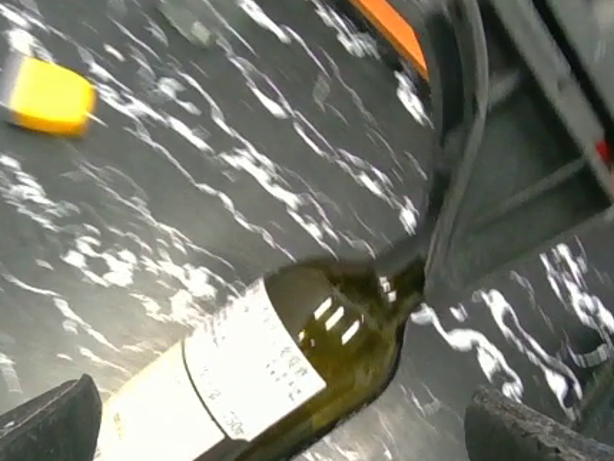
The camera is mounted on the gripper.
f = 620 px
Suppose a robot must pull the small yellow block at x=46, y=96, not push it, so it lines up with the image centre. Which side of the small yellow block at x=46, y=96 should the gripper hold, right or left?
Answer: right
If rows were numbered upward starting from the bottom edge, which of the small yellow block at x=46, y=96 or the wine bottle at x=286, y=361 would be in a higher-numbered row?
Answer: the small yellow block
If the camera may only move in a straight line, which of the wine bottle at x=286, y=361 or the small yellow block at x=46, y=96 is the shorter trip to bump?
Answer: the wine bottle
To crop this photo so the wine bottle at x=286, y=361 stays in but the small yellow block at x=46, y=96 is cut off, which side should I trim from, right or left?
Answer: left
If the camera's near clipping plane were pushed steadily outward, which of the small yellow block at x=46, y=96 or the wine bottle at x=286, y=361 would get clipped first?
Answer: the wine bottle
